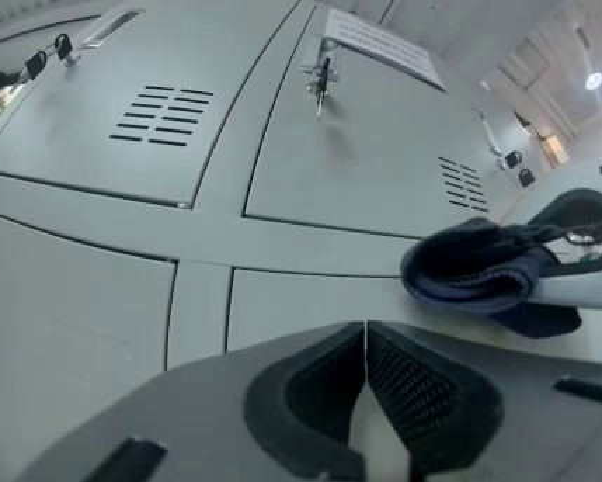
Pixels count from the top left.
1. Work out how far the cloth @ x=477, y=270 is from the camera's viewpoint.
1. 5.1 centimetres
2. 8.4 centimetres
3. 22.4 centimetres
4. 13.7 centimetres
2.
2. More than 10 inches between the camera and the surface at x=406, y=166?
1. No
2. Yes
1.
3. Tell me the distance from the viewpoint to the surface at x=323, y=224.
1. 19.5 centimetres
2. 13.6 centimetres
2.
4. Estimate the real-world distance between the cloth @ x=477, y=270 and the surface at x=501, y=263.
1.3 centimetres.
